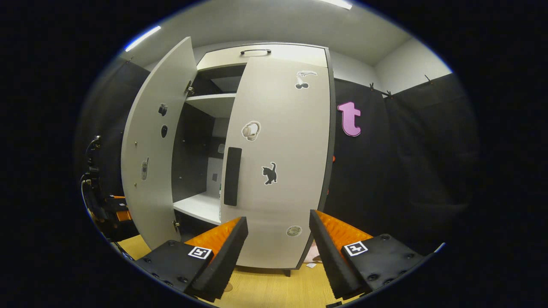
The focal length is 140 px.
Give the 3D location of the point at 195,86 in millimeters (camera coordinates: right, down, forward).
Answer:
(-300, -305, 388)

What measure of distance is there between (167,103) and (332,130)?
47.8cm

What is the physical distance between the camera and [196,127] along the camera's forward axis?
1.558 ft

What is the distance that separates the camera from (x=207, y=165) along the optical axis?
0.60 meters

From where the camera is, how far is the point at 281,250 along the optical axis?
299 millimetres

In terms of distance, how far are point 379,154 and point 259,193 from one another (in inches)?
33.17

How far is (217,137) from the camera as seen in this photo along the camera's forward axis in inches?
23.78

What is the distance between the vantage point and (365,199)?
71.4 centimetres

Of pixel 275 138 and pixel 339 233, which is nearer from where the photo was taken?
pixel 339 233

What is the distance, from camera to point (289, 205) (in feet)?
0.99

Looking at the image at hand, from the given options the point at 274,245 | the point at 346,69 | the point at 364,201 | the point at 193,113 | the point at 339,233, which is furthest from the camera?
the point at 346,69

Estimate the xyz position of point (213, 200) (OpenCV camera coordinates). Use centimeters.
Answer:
(-24.8, 20.1, 49.4)

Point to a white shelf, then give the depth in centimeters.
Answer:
(197,205), 41.2 centimeters

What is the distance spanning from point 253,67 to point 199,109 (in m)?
0.30

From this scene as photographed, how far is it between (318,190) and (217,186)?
48.7 centimetres

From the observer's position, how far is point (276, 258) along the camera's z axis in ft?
0.98

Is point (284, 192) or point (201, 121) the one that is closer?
point (284, 192)

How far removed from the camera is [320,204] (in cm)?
30.1
